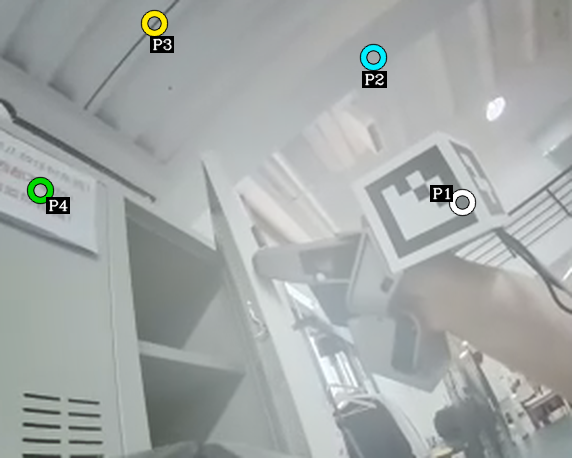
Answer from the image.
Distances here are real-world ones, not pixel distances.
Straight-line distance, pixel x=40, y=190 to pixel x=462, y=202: 388 mm.
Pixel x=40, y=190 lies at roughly 288 mm from the camera.
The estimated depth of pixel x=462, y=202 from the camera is 182 mm.
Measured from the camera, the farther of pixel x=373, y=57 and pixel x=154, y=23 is pixel x=373, y=57.
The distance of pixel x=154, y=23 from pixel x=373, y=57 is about 937 mm.
